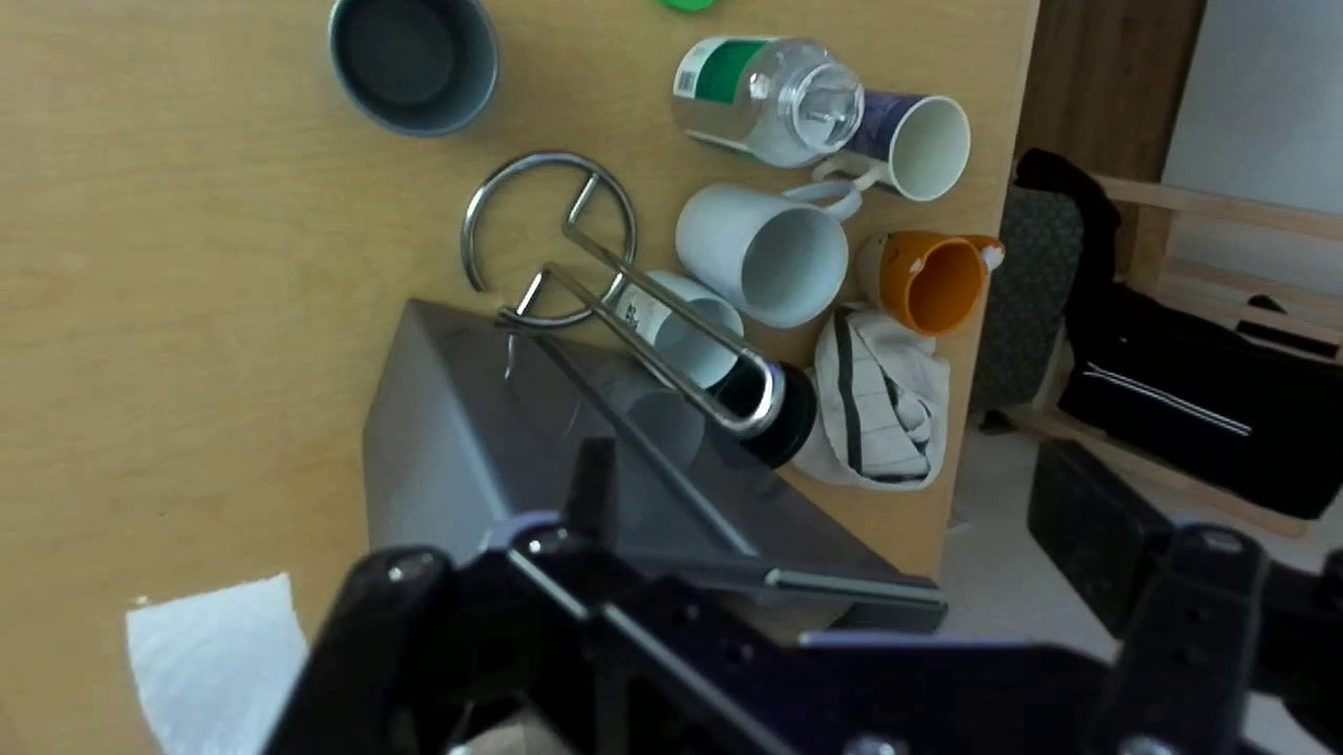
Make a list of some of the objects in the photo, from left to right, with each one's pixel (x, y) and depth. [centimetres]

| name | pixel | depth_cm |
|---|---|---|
| dark gray bowl | [421, 68] | 49.7 |
| white mug | [684, 347] | 61.0 |
| white mug | [781, 260] | 61.2 |
| clear plastic bottle | [782, 102] | 46.4 |
| white striped cloth | [882, 391] | 71.4 |
| white mug | [917, 147] | 62.7 |
| orange mug | [931, 282] | 69.6 |
| black bag | [1262, 425] | 118.5 |
| wooden chair | [1314, 327] | 115.8 |

